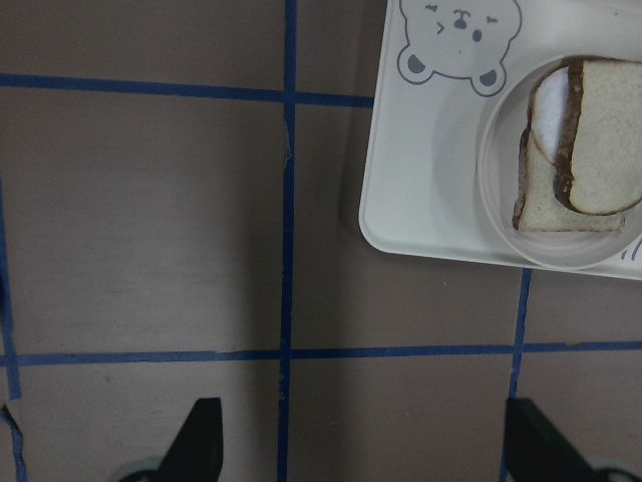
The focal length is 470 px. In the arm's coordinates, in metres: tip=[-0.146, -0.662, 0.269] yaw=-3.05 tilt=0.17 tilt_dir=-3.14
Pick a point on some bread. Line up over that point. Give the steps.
Bread: pixel (598, 160)
Where the gripper would land: (290, 268)
Gap right in the picture: about 0.269 m
Gap up in the picture: about 0.092 m
Picture right, in the arm's axes = (cos(yaw), sin(yaw)) = (cos(-3.05), sin(-3.05)) = (-0.996, -0.091)
Picture up, in the arm's axes = (-sin(yaw), cos(yaw)) = (0.091, -0.996)
Move = gap right * picture right + gap up * picture up = 0.269 * (-0.996, -0.091) + 0.092 * (0.091, -0.996) = (-0.260, -0.116) m
Goal = tip + move = (-0.146, -0.662) + (-0.260, -0.116) = (-0.406, -0.778) m
Length of the move = sqrt((-0.260)^2 + (-0.116)^2) = 0.285 m
Lined up before moving (within 0.02 m)? 0.285 >= 0.02, so no
